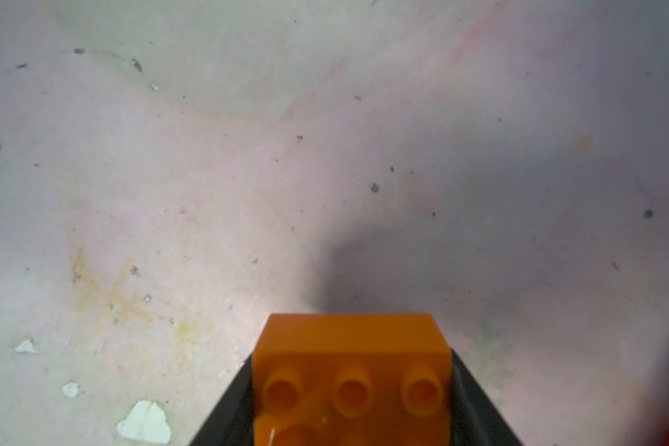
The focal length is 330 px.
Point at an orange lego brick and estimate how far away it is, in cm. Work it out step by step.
Position in the image: (349, 377)
Edge pixels: (252, 385), (449, 385)
Size in pixels = 449 - 252 = 197 px
Actual size: about 4.1 cm
Distance = focal length * actual size / size in pixels = 330 * 4.1 / 197 = 6.9 cm
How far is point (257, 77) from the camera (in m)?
0.114
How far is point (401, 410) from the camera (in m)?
0.067
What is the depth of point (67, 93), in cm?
11.8
